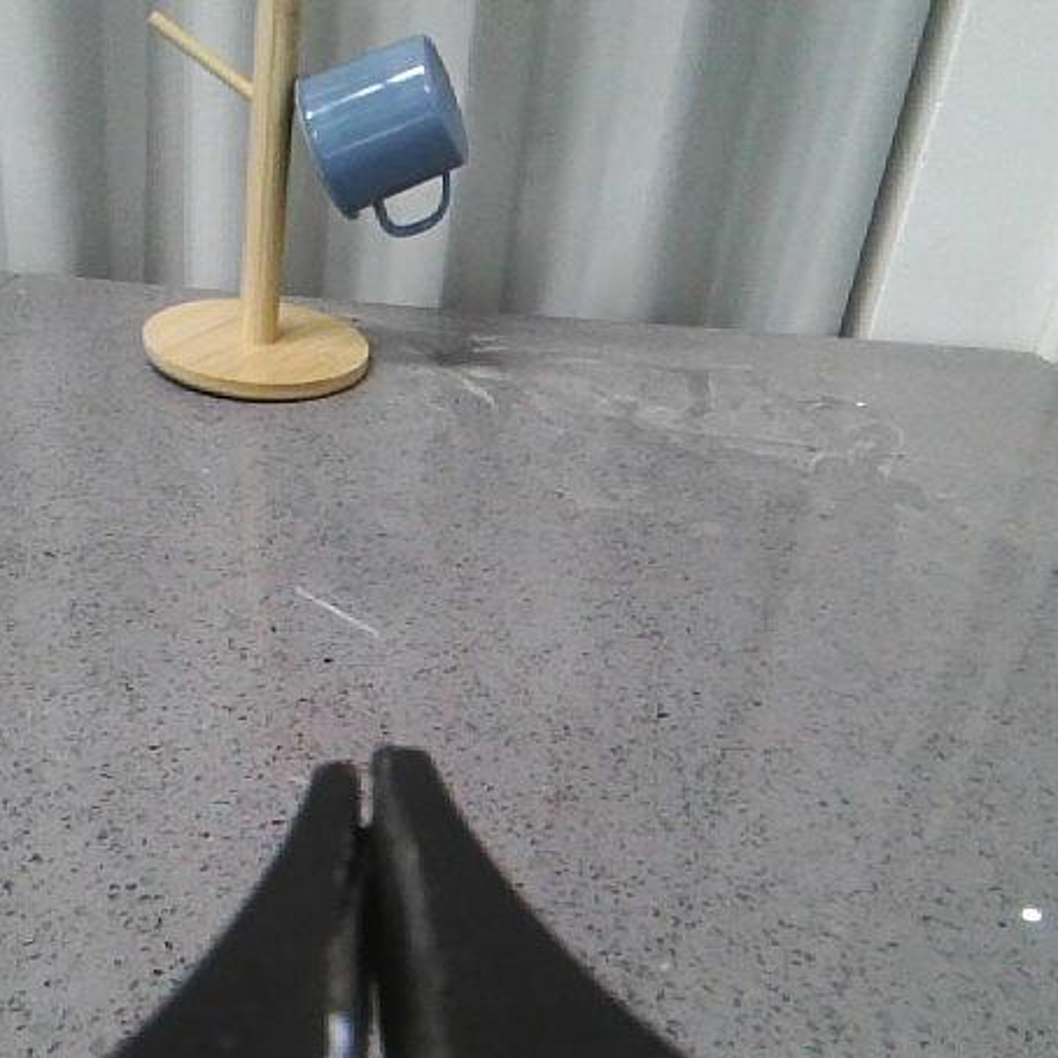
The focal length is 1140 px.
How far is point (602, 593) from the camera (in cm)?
43.9
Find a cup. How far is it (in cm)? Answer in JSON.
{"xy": [381, 115], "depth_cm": 53.5}
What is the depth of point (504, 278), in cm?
77.3
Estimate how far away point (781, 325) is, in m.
0.769
